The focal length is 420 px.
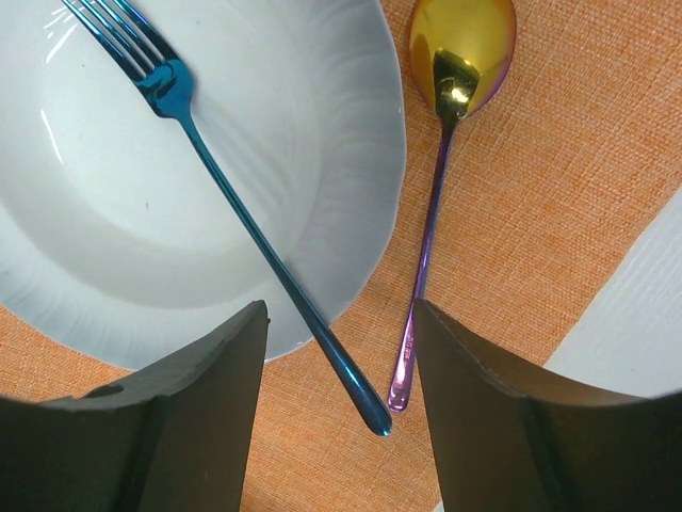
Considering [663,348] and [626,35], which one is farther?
[663,348]

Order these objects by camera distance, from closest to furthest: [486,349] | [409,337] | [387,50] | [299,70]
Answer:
1. [486,349]
2. [387,50]
3. [299,70]
4. [409,337]

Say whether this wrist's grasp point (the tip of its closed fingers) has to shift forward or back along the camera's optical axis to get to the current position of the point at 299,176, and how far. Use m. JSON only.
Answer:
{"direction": "forward", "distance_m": 0.029}

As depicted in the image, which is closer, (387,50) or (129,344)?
(387,50)

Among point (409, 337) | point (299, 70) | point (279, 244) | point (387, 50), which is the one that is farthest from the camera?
point (409, 337)

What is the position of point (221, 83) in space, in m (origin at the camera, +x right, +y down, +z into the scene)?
(-0.049, -0.073, 0.169)

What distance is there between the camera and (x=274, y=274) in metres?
0.179

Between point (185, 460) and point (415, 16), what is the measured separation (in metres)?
0.165

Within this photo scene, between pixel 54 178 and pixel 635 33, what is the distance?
0.811 feet

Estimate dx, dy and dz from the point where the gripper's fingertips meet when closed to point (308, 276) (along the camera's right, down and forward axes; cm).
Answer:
(-1.2, -1.1, 2.0)

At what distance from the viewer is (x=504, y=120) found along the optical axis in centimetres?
17.0

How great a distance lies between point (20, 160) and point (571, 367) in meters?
0.280

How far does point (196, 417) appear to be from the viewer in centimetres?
7.9

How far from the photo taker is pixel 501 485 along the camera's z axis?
0.072 m

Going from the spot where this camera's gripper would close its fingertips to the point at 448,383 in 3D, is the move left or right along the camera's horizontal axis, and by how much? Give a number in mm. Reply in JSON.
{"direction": "right", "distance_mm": 28}

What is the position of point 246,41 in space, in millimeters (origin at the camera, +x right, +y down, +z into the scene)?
(-37, -85, 160)

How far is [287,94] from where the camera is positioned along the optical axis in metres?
0.164

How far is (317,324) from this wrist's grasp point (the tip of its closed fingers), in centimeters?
2.2

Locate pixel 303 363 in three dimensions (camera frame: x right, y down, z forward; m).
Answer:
(-0.021, 0.054, 0.222)

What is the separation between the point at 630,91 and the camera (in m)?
0.157

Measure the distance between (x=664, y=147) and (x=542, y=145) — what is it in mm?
45

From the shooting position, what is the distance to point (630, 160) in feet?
0.542

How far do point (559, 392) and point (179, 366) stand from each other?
74 millimetres

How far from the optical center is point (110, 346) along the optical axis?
19.1cm

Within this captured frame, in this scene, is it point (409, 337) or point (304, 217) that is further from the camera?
point (409, 337)

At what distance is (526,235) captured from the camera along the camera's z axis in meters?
0.185

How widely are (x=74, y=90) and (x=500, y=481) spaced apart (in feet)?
0.692
